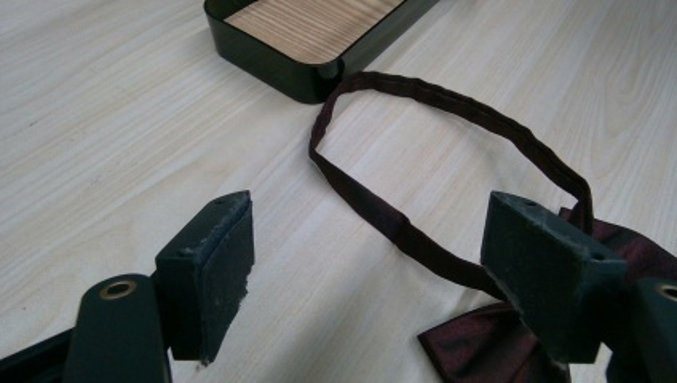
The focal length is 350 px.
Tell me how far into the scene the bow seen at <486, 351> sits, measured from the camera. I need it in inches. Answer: 5.6
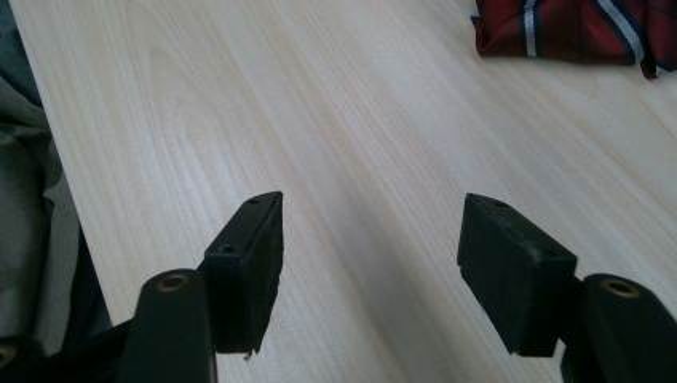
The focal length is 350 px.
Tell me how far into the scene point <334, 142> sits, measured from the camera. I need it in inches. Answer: 6.4
